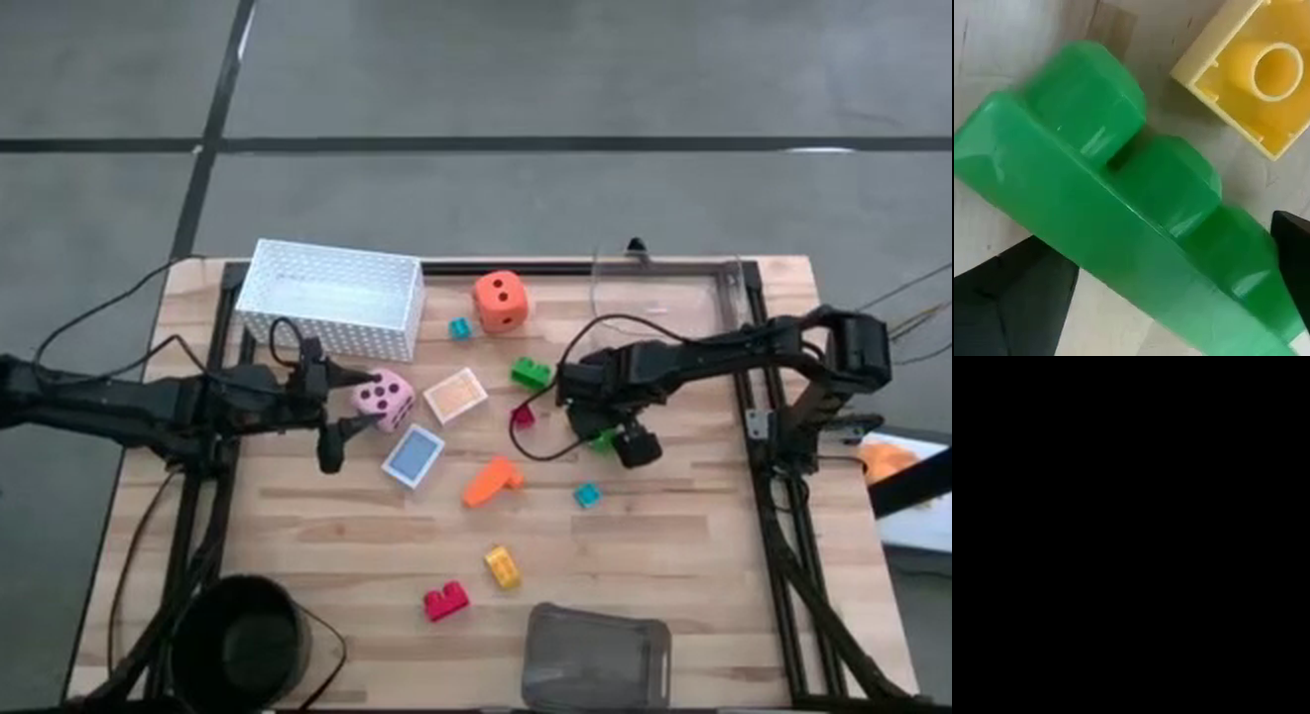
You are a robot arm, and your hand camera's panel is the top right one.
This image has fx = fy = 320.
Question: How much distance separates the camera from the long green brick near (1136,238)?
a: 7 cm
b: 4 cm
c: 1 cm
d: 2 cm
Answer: a

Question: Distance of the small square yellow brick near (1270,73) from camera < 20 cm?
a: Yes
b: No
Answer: a

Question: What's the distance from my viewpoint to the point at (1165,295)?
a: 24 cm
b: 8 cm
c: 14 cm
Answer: b

